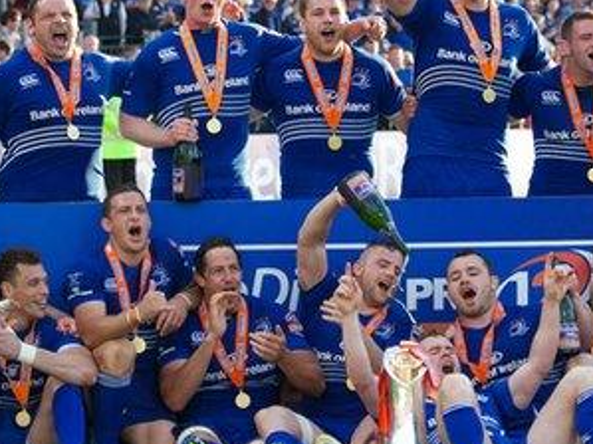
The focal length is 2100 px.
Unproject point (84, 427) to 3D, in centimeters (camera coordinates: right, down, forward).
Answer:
(-93, 90, 918)

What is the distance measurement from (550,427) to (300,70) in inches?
109

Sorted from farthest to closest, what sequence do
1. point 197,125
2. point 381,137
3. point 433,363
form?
point 381,137 → point 197,125 → point 433,363

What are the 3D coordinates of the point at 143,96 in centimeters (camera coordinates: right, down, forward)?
(-76, -63, 1045)

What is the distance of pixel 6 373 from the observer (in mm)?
9319

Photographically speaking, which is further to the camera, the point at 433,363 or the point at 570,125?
the point at 570,125

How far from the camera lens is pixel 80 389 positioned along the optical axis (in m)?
9.22

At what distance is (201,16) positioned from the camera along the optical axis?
10.4 meters

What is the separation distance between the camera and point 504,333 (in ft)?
30.2

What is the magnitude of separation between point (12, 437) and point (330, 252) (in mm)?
1798

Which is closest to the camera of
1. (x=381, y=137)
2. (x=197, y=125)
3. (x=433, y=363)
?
(x=433, y=363)

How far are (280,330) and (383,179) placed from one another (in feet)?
35.2

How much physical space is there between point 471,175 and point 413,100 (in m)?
0.53

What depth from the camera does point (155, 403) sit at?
31.3 ft

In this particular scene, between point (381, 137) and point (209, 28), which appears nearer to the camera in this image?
point (209, 28)

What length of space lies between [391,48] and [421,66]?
10417 mm

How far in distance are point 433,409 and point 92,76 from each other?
2.81m

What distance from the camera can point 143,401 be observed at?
31.3 feet

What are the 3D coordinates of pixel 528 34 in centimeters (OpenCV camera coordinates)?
(117, -95, 1055)

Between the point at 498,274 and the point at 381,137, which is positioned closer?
the point at 498,274

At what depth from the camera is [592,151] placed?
10372 mm

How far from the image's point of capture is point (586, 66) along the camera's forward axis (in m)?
10.2

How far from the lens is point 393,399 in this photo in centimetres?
852
